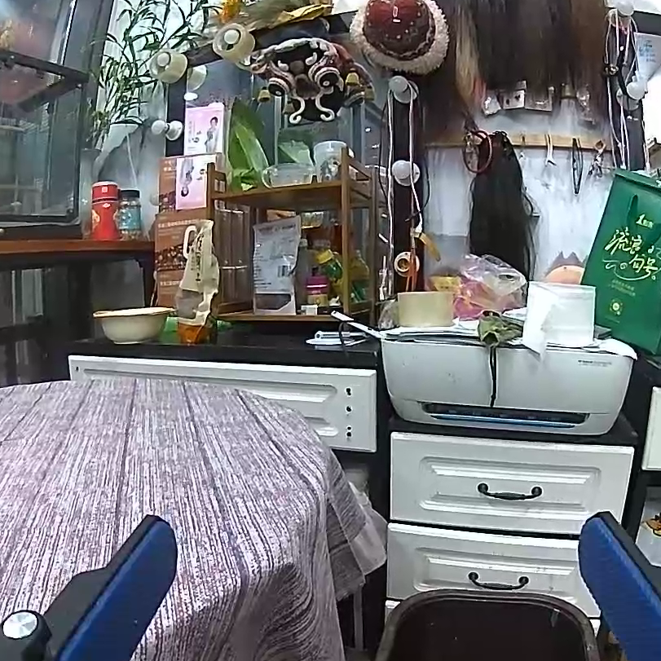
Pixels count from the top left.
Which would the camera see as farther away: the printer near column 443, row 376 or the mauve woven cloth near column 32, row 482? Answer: My answer is the printer.
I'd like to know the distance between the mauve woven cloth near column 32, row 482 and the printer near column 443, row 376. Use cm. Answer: roughly 61.3 cm
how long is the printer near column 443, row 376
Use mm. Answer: Around 400 mm, longest side.
